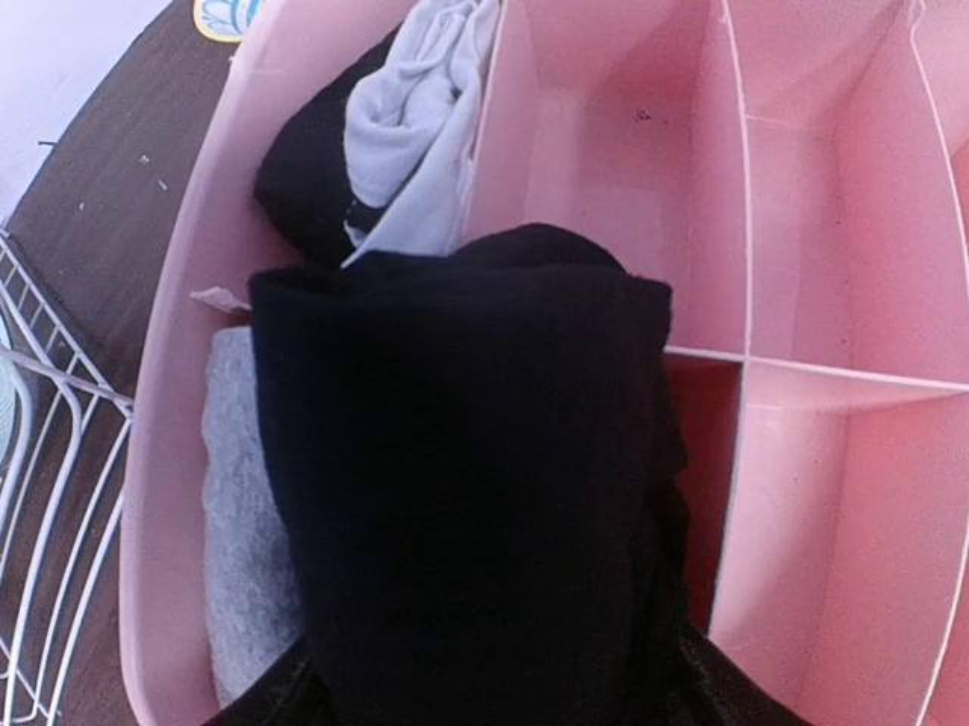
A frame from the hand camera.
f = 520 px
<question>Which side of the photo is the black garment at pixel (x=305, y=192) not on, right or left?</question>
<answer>Right.</answer>
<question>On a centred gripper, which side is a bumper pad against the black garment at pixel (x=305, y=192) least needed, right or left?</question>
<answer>Right.</answer>
